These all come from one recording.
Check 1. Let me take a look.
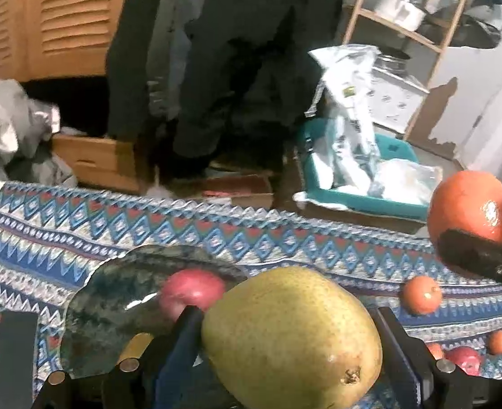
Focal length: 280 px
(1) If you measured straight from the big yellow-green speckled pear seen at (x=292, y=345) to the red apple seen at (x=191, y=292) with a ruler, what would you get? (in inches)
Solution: 8.3 inches
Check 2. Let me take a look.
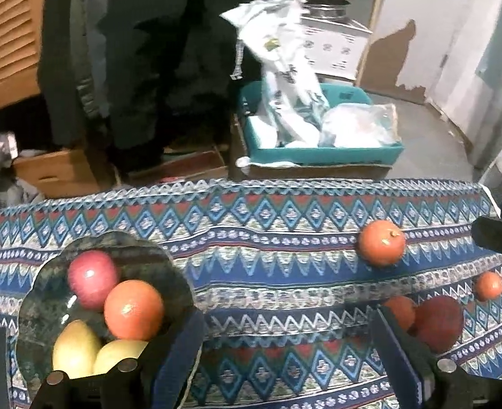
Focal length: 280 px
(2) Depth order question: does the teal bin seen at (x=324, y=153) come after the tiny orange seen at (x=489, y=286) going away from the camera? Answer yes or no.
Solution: Yes
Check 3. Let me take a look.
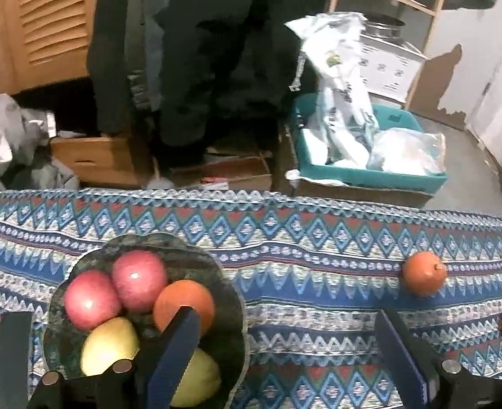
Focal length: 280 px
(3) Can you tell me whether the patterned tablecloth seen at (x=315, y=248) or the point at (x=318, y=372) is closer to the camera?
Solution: The point at (x=318, y=372)
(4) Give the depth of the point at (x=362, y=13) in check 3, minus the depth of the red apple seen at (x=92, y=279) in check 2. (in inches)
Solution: 17.3 inches
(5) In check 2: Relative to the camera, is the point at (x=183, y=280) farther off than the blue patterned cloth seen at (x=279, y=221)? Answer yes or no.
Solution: No
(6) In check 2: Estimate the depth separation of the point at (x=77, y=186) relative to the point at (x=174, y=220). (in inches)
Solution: 15.8 inches
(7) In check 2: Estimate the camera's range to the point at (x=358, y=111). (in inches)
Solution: 21.6 inches
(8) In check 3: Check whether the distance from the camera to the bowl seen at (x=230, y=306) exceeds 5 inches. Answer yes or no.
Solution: Yes
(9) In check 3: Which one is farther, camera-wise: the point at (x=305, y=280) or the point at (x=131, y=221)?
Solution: The point at (x=131, y=221)
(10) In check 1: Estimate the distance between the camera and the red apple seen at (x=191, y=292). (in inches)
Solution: 10.4 inches
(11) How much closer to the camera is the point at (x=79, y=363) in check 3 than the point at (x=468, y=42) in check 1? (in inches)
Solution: 12.1 inches
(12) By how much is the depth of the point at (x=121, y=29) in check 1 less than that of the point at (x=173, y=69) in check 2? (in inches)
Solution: 4.2 inches
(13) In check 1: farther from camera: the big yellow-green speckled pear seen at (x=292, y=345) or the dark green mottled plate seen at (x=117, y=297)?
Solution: The dark green mottled plate
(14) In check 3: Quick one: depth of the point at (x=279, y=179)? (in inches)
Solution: 27.1 inches
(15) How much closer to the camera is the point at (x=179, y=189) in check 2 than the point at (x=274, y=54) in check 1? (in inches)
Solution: 5.5 inches
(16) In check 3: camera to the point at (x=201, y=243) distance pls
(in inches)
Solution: 14.1 inches
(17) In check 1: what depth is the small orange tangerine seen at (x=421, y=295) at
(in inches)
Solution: 12.8 inches
